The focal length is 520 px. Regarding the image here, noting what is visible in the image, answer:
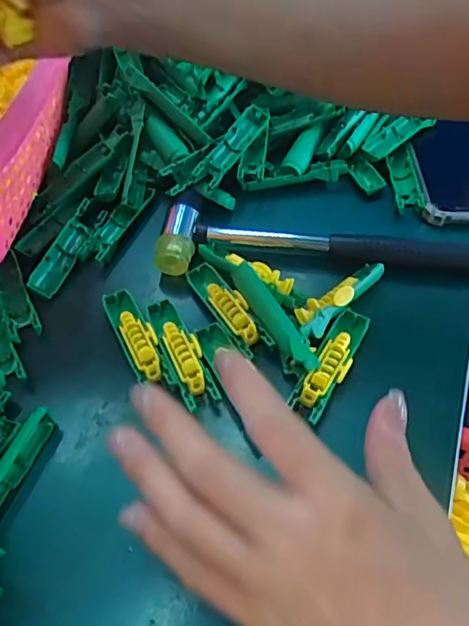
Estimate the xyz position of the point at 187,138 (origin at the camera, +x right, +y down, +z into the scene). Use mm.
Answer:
(-34, -127, 376)

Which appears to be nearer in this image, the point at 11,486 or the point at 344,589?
the point at 344,589

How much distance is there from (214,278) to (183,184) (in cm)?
8.1

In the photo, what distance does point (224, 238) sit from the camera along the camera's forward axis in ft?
1.131

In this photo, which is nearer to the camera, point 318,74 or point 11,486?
point 318,74

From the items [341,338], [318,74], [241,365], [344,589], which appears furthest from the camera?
[341,338]

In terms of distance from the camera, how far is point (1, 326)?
0.315m

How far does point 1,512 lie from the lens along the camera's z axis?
255 millimetres

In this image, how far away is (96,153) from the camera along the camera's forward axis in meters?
0.374

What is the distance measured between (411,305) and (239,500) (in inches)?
8.27

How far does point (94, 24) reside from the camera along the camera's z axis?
0.223 m

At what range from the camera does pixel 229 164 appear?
0.368 m

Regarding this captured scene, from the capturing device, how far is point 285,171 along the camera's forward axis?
379 mm

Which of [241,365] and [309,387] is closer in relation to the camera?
[241,365]

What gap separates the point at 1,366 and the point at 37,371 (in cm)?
2.0

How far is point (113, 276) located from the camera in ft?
1.152

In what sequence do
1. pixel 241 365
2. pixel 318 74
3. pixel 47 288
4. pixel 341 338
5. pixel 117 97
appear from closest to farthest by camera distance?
pixel 241 365 → pixel 318 74 → pixel 341 338 → pixel 47 288 → pixel 117 97

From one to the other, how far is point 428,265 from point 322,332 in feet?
0.298

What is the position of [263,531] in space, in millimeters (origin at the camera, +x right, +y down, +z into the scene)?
(10, 76, 183)

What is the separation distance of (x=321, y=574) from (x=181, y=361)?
144mm

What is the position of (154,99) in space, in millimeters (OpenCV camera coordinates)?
(-58, -154, 372)

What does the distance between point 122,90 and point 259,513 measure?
319 millimetres

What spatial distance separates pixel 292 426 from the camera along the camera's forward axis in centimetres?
19.5
